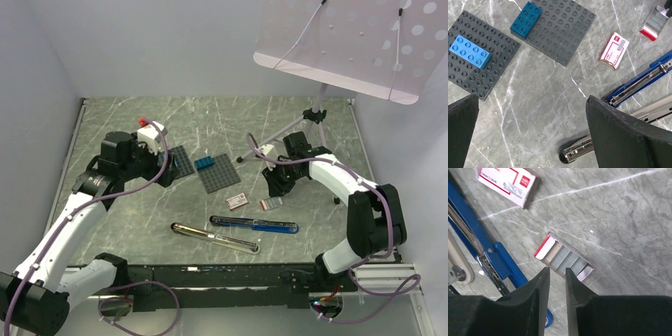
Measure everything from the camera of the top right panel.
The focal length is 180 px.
Determine whether the blue brick at (469, 50) is wider than 1 cm.
Yep.
What's the end-to-end length of the blue brick at (469, 50)?
Best guess, 6.8 cm.
How much distance separates the camera from the blue brick at (469, 50)?
Close to 31.9 cm.
